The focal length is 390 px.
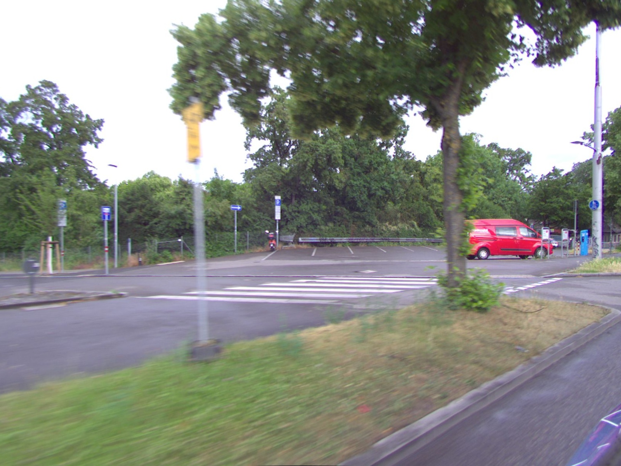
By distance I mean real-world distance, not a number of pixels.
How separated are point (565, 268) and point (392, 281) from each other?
7.46m

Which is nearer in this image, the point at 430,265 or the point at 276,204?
the point at 430,265

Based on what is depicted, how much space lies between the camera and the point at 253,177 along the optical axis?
2905 centimetres

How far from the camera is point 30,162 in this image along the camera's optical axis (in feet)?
101

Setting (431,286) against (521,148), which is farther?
(521,148)

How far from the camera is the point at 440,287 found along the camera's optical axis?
21.1 feet

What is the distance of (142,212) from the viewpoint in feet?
77.3

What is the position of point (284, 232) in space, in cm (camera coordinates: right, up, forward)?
(-191, 2, 2806)

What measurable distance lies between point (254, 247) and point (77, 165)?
1818 centimetres

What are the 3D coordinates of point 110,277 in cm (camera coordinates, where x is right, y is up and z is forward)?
(-844, -182, 1613)

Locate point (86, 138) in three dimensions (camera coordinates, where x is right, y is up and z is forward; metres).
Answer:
(-19.89, 8.11, 33.80)

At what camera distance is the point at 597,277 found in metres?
13.3

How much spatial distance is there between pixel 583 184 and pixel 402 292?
6937cm

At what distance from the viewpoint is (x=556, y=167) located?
6102 cm

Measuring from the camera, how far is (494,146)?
7168 centimetres

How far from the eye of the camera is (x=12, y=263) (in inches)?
1111

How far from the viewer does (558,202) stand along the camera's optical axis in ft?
190

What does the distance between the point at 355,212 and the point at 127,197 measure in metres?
17.1

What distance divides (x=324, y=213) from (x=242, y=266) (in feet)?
50.9

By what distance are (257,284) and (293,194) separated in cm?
1785

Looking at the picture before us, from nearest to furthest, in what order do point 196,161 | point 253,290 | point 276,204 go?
point 196,161 < point 253,290 < point 276,204

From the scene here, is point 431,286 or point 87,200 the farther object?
point 87,200

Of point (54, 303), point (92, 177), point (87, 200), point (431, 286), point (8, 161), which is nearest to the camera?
point (431, 286)
